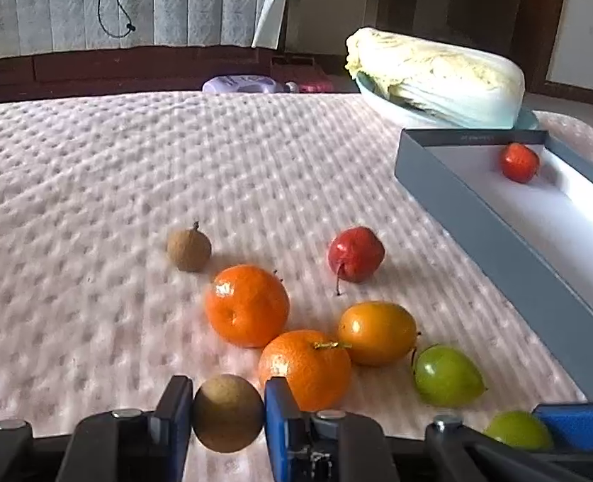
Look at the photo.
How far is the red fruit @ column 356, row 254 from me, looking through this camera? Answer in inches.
12 inches
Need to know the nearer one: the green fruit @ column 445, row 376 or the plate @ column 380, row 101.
the green fruit
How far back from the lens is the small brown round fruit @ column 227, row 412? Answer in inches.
5 inches
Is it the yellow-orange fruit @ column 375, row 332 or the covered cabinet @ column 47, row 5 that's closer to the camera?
the yellow-orange fruit
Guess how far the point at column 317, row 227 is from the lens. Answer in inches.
14 inches
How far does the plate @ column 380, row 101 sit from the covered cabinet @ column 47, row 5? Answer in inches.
58 inches
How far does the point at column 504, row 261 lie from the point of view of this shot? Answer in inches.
12 inches
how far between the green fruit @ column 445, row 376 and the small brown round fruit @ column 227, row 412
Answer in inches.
5 inches
